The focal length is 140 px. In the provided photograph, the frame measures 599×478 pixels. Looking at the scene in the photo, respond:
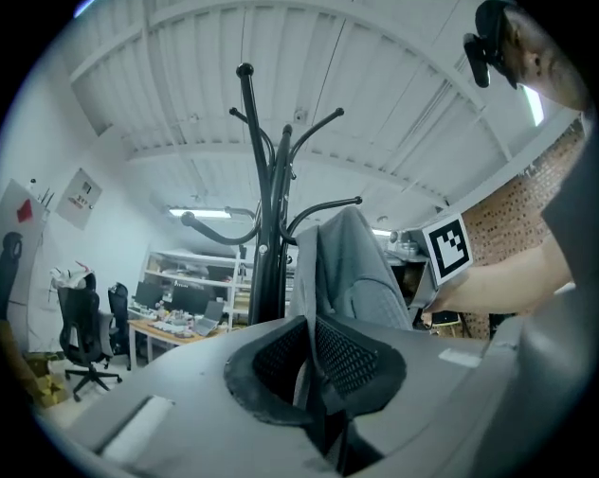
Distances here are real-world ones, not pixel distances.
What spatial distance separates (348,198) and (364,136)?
1105 millimetres

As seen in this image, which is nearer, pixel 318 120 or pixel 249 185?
pixel 318 120

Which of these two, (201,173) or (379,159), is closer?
(379,159)

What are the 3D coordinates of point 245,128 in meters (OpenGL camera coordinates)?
(-0.602, 1.214, -1.294)

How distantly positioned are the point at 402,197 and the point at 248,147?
2510 mm

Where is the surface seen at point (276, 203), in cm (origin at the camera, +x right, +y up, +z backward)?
(-3.8, 5.9, -23.1)

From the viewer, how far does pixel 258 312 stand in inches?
6.47

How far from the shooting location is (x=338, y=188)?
2138mm

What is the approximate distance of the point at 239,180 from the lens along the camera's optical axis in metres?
2.028

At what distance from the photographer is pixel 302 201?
8.094 ft

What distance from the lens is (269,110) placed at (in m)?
1.126

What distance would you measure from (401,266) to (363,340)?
108 mm

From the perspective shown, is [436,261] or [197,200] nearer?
[436,261]

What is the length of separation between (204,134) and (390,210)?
3.240 m

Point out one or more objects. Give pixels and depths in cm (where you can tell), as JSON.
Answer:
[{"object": "garment", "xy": [352, 273]}, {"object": "coat rack", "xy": [271, 215], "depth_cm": 20.8}]

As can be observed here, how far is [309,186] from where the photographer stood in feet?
7.005

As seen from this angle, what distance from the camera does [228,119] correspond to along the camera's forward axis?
1.182m

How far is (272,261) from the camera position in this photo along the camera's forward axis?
0.187 meters
